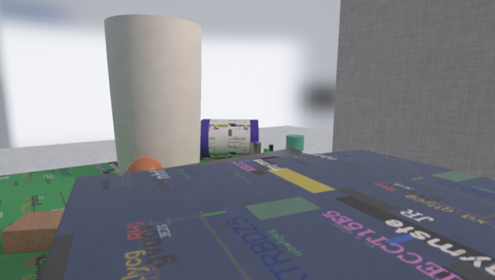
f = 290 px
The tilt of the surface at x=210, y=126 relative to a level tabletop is 47 deg.
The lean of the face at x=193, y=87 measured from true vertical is 1 deg.
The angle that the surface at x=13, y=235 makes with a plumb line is 0 deg.
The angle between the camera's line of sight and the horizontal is 9 deg.
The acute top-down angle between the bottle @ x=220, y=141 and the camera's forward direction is 89 deg.
